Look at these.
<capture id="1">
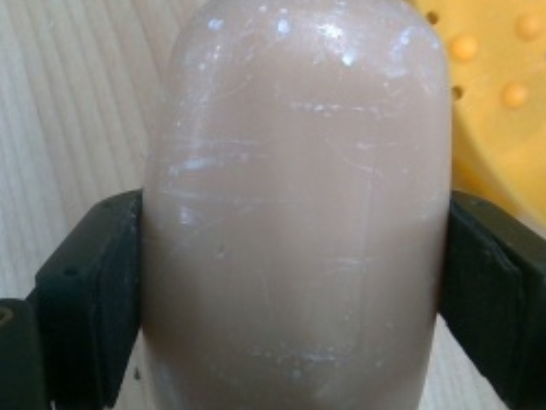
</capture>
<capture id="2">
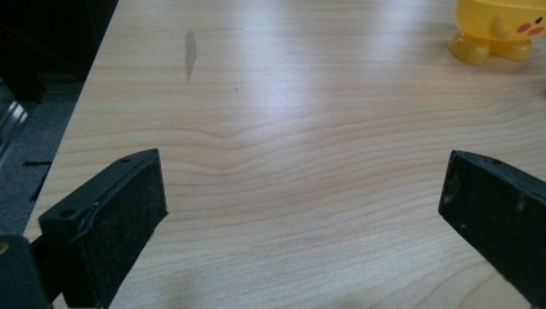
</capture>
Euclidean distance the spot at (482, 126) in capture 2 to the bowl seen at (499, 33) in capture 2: 109 millimeters.
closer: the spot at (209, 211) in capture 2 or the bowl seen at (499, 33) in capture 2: The spot at (209, 211) in capture 2.
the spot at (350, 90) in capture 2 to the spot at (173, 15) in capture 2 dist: 191 millimeters.
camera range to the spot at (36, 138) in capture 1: 158 millimeters.
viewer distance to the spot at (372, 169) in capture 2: 163 millimeters.
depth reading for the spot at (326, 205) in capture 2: 143 millimeters.
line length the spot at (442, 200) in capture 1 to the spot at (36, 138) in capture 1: 134 millimeters.
